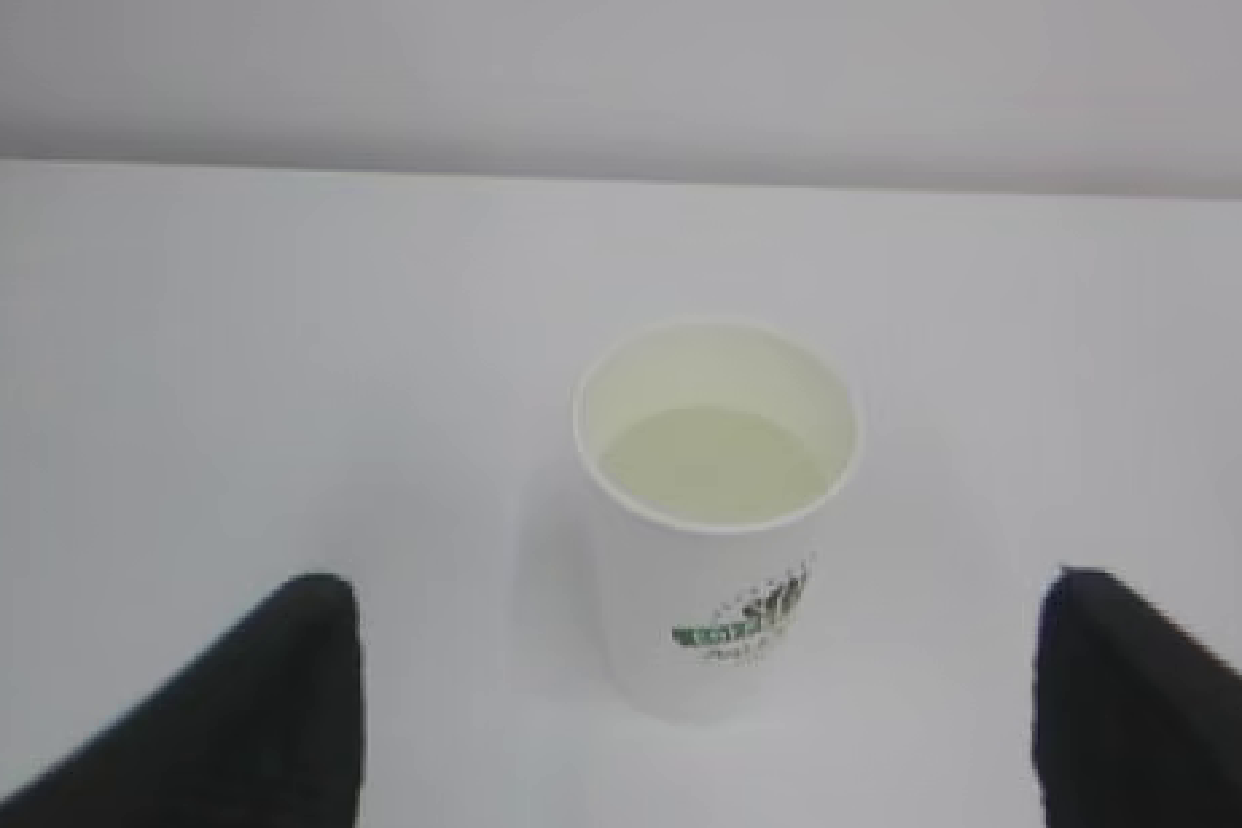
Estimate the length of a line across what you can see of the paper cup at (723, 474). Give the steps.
Real size ≈ 12.0 cm
Edges: (702, 322), (755, 692)
Apparent size = √((755 - 702)² + (692 - 322)²) = 374 px
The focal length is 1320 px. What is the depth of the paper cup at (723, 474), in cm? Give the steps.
Depth = focal length · real size / apparent size = 1320 · 12.0 / 374 = 42.4 cm
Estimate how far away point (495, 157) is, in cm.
69.3
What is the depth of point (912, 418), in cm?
55.1
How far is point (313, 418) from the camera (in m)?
0.535
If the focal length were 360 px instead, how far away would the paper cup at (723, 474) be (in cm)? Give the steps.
Depth = focal length · real size / apparent size = 360 · 12.0 / 374 = 11.6 cm
